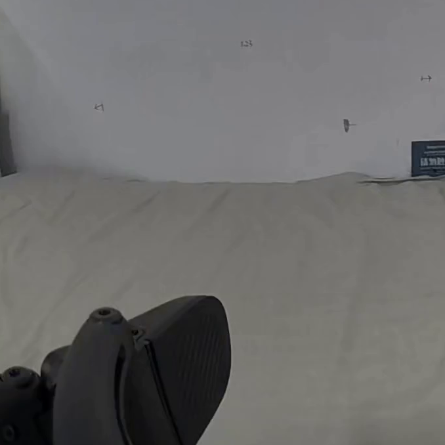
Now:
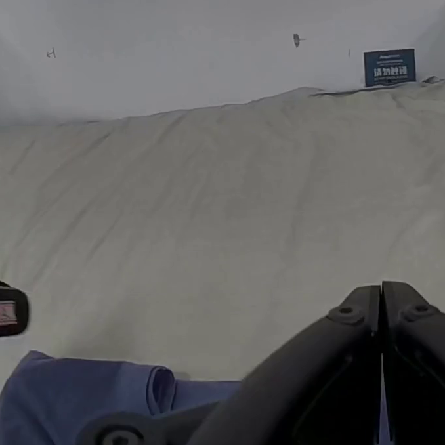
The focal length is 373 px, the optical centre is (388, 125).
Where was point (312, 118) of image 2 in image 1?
[360, 209]
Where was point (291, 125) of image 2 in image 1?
[340, 214]
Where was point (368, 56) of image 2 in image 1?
[416, 146]
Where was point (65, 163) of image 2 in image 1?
[107, 224]
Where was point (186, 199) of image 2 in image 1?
[236, 286]
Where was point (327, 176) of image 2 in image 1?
[379, 277]
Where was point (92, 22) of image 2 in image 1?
[143, 83]
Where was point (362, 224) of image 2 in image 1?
[415, 332]
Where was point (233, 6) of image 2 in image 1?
[286, 86]
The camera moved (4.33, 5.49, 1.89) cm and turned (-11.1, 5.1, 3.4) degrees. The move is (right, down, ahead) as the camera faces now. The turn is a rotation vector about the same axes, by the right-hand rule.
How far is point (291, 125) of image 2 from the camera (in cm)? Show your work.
Same point in image 1: (340, 214)
Lens distortion: small
With the camera's turn undone = (340, 214) rotated by (11.1, -5.1, -3.4) degrees = (311, 144)
Parallax in x = 311 - 291 = 20 px
Pixels from centre = 311 - 388 = -77 px
Depth = (focal length * move right - pixels from centre * move ahead) / parallax = (373 * 4.33 - (-77) * 1.89) / 20 = (1615.09 - (-145.53)) / 20 = 1760.62 / 20 = 88.0 cm
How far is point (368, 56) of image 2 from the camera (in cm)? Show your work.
Same point in image 1: (416, 146)
Lens distortion: small
With the camera's turn undone = (416, 146) rotated by (11.1, -5.1, -3.4) degrees = (382, 73)
Parallax in y = 73 - 56 = 17 px
Pixels from centre = 73 - 125 = -52 px
Depth = (focal length * move down - pixels from centre * move ahead) / parallax = (373 * 5.49 - (-52) * 1.89) / 17 = (2047.77 - (-98.28)) / 17 = 2146.05 / 17 = 126.2 cm
